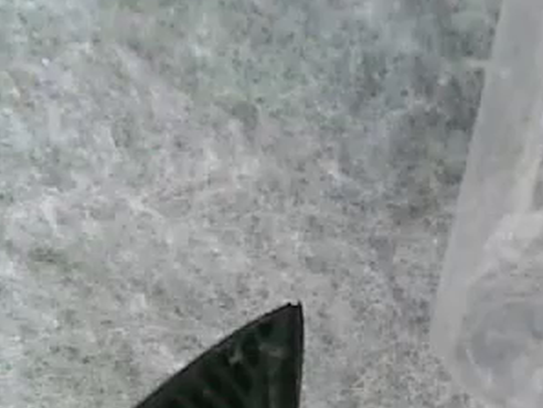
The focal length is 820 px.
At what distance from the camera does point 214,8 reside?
129 mm

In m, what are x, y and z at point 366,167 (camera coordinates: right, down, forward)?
(0.016, -0.006, 0.135)

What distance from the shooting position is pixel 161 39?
0.436ft

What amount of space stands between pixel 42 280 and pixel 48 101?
0.034 m

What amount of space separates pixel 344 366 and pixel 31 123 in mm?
69

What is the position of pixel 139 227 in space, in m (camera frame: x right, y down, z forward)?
(-0.022, 0.004, 0.148)

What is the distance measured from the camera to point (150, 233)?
14.8cm

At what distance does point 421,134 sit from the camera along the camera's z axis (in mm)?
131

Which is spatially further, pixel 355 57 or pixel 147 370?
pixel 147 370

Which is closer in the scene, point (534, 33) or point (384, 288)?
point (534, 33)

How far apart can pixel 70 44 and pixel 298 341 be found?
59mm

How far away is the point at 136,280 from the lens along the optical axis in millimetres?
153

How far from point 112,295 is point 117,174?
24mm

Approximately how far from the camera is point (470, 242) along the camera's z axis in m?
0.138

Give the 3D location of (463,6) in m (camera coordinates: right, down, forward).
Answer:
(0.029, -0.030, 0.122)

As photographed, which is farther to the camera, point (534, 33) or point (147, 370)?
point (147, 370)

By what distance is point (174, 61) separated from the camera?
0.134 metres

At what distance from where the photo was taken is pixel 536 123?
127 millimetres

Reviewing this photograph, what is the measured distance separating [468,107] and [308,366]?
2.30 inches

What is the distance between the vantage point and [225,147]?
5.45 inches
